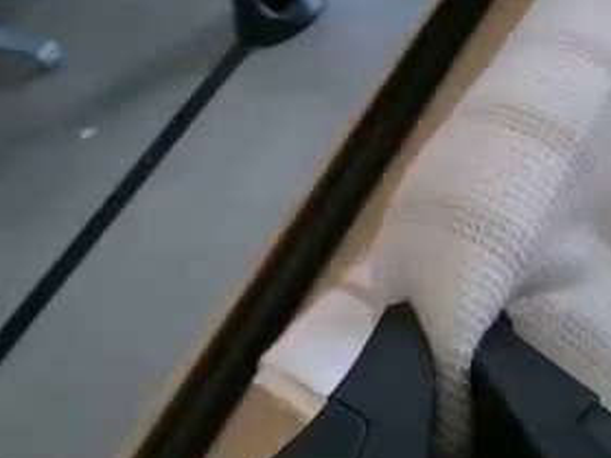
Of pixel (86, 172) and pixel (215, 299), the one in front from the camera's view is pixel (215, 299).
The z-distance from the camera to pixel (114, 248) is 1.59 meters.
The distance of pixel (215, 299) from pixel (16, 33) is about 1.35 meters.
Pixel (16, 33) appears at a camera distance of 2.25 meters.
